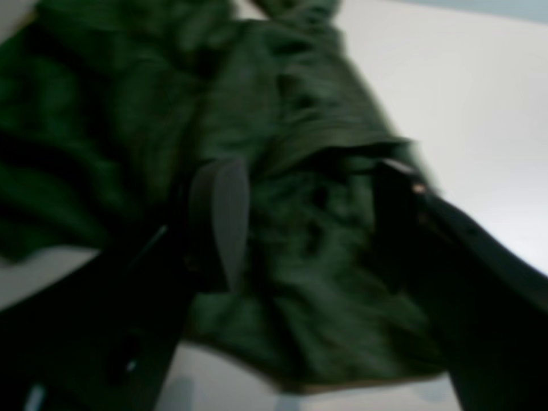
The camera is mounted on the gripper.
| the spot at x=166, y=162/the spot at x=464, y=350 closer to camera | The spot at x=464, y=350 |
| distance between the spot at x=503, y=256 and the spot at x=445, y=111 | 25 cm |
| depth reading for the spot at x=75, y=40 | 27 cm |
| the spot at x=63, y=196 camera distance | 21 cm |
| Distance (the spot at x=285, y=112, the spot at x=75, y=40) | 19 cm |
